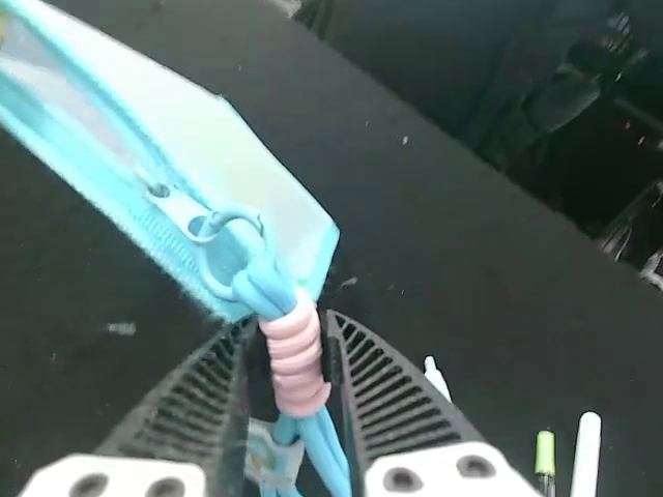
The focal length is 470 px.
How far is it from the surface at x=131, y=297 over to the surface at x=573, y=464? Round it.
roughly 29 cm
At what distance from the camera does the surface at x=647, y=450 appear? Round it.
roughly 30 cm
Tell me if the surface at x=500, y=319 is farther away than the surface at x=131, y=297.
yes
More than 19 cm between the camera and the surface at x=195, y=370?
no
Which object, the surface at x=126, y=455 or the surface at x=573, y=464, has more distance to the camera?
the surface at x=573, y=464
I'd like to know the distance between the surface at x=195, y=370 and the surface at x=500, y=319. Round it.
roughly 28 cm
